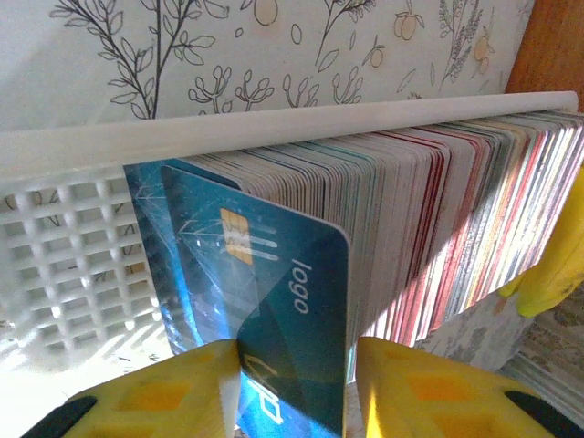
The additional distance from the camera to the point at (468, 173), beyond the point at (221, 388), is 0.04 m.
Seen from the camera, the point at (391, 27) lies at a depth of 0.14 m.
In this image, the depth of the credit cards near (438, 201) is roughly 0.11 m.
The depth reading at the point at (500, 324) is 0.43 m.
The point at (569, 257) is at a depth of 0.28 m.
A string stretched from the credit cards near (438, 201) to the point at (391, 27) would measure 0.08 m.
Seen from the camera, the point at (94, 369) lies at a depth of 0.13 m.
